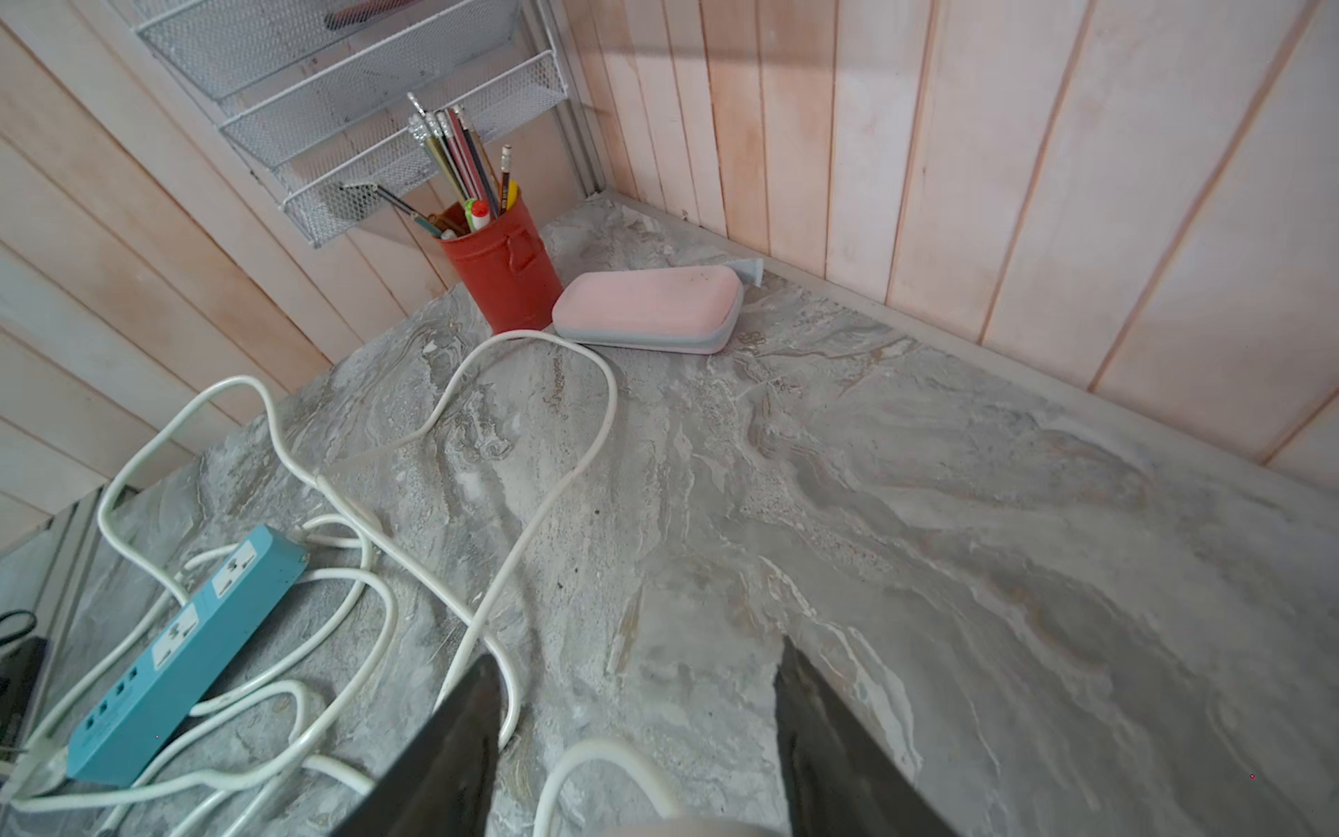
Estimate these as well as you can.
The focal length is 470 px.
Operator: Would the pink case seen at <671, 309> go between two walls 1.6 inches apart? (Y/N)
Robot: N
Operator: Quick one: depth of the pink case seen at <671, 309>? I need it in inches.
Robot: about 15.3 inches
